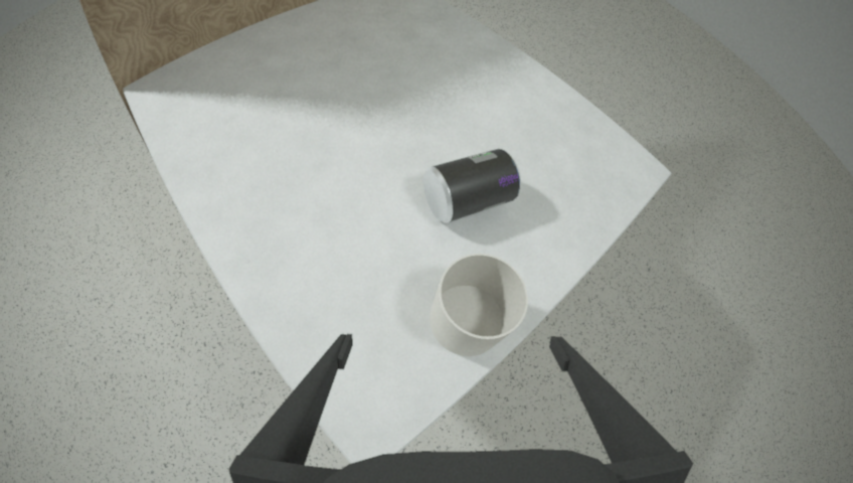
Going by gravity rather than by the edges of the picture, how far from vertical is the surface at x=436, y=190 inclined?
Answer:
0 degrees
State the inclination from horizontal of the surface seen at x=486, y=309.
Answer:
0 degrees
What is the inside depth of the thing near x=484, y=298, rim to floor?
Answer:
0.076 m
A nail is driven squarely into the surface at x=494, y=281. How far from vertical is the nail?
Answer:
88 degrees
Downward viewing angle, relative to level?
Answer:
60 degrees
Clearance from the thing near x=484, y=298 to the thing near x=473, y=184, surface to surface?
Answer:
0.073 m
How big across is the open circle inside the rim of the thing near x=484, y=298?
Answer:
0.089 m
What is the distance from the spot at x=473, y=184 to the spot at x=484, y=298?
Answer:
0.137 m
